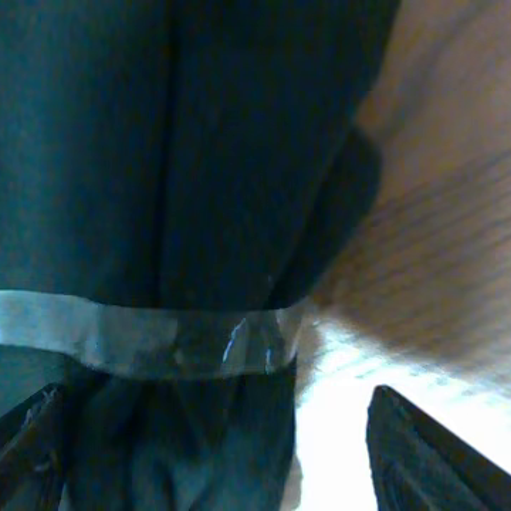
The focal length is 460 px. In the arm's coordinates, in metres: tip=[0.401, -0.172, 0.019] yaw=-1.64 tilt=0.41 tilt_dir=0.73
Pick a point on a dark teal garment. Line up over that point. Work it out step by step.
Dark teal garment: at (161, 162)
Where the gripper would land: (227, 406)
Offset right in the image: about -0.016 m
Offset up in the image: about 0.053 m
Image right, in the arm's axes = (cos(yaw), sin(yaw)) = (cos(-1.64), sin(-1.64)) = (-0.069, -0.998)
Image up, in the arm's axes = (-sin(yaw), cos(yaw)) = (0.998, -0.069)
Move = offset right * image right + offset up * image up = -0.016 * (-0.069, -0.998) + 0.053 * (0.998, -0.069) = (0.054, 0.012) m
Target = tip + move = (0.401, -0.172) + (0.054, 0.012) = (0.455, -0.160) m
Distance to move = sqrt(0.054^2 + 0.012^2) = 0.055 m
Lined up to begin with (within 0.02 m)? 0.055 >= 0.02, so no
